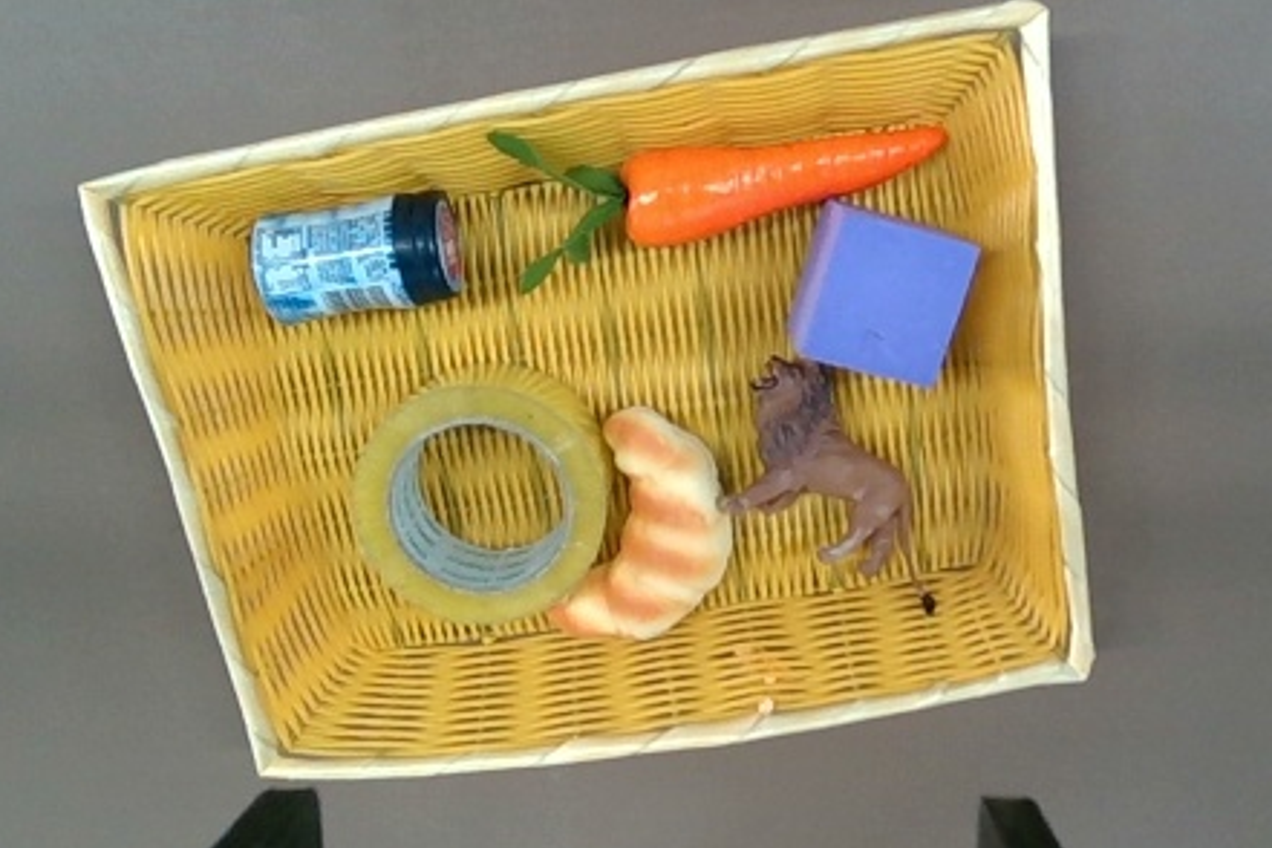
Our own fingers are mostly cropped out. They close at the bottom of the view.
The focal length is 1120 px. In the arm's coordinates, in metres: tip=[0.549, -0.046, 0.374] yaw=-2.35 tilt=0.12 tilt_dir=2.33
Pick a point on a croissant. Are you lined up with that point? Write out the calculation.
Croissant: pixel (679, 535)
Going straight down, the gripper lands at: (705, 359)
Error right in the image ~ -0.012 m
Error up in the image ~ -0.074 m
Image right, in the arm's axes = (cos(yaw), sin(yaw)) = (cos(-2.35), sin(-2.35)) = (-0.703, -0.711)
Image up, in the arm's axes = (-sin(yaw), cos(yaw)) = (0.711, -0.703)
Move = error right * image right + error up * image up = -0.012 * (-0.703, -0.711) + (-0.074) * (0.711, -0.703) = (-0.044, 0.061) m
New position = tip + move = (0.549, -0.046) + (-0.044, 0.061) = (0.505, 0.015) m
Distance to move = sqrt((-0.044)**2 + 0.061**2) = 0.075 m
Lined up (within 0.02 m)? 0.075 >= 0.02, so no
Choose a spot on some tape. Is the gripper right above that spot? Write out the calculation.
Tape: pixel (468, 584)
Going straight down, the gripper lands at: (705, 359)
Error right in the image ~ -0.109 m
Error up in the image ~ -0.095 m
Image right, in the arm's axes = (cos(yaw), sin(yaw)) = (cos(-2.35), sin(-2.35)) = (-0.703, -0.711)
Image up, in the arm's axes = (-sin(yaw), cos(yaw)) = (0.711, -0.703)
Move = error right * image right + error up * image up = -0.109 * (-0.703, -0.711) + (-0.095) * (0.711, -0.703) = (0.009, 0.144) m
New position = tip + move = (0.549, -0.046) + (0.009, 0.144) = (0.558, 0.098) m
Distance to move = sqrt(0.009**2 + 0.144**2) = 0.144 m
Lined up (within 0.02 m)? 0.144 >= 0.02, so no
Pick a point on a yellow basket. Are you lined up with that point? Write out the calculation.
Yellow basket: pixel (359, 685)
Going straight down, the gripper lands at: (705, 359)
Error right in the image ~ -0.175 m
Error up in the image ~ -0.162 m
Image right, in the arm's axes = (cos(yaw), sin(yaw)) = (cos(-2.35), sin(-2.35)) = (-0.703, -0.711)
Image up, in the arm's axes = (-sin(yaw), cos(yaw)) = (0.711, -0.703)
Move = error right * image right + error up * image up = -0.175 * (-0.703, -0.711) + (-0.162) * (0.711, -0.703) = (0.008, 0.238) m
New position = tip + move = (0.549, -0.046) + (0.008, 0.238) = (0.557, 0.192) m
Distance to move = sqrt(0.008**2 + 0.238**2) = 0.238 m
Lined up (within 0.02 m)? 0.238 >= 0.02, so no
